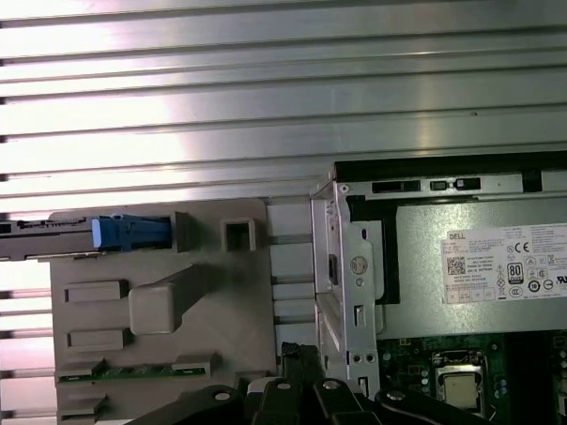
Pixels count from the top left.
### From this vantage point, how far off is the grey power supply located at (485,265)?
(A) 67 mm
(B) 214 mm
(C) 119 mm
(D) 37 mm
(B)

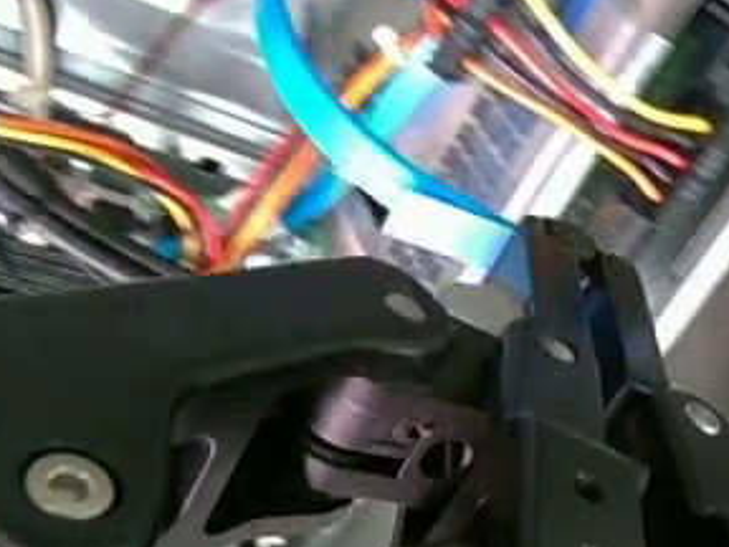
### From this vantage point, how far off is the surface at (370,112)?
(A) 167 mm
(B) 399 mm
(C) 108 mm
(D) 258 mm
(D)

